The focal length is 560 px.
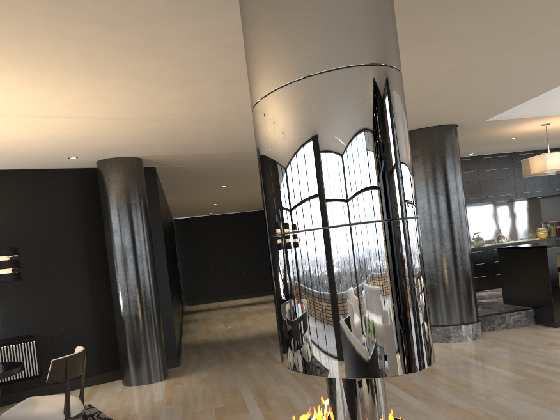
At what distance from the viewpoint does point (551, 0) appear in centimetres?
350

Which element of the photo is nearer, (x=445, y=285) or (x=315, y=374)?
(x=315, y=374)

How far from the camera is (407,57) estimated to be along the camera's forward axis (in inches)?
169

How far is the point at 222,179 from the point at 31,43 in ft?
21.8

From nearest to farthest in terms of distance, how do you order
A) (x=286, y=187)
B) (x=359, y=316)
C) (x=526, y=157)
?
1. (x=359, y=316)
2. (x=286, y=187)
3. (x=526, y=157)

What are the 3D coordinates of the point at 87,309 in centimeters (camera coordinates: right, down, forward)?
(-241, 125, 707)

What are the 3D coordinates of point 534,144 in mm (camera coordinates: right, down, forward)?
(4491, -1149, 9967)

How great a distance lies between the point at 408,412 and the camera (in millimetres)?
4402

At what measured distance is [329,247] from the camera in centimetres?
219

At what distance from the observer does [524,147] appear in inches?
403

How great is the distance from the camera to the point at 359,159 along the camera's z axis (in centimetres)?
215

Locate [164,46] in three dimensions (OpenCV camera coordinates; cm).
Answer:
(-70, -99, 355)

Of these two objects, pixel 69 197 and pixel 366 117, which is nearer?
pixel 366 117

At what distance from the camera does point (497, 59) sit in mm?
4581

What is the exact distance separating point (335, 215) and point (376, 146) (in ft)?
0.99

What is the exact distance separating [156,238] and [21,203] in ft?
5.55

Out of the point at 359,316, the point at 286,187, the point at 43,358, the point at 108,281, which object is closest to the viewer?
the point at 359,316

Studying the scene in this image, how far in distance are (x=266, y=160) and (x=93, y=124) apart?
3.23 m

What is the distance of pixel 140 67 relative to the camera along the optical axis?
3.87 meters

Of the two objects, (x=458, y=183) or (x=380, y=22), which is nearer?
(x=380, y=22)

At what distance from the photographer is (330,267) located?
2.18 meters

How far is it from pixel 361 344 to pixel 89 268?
225 inches

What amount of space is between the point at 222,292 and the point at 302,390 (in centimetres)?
1237
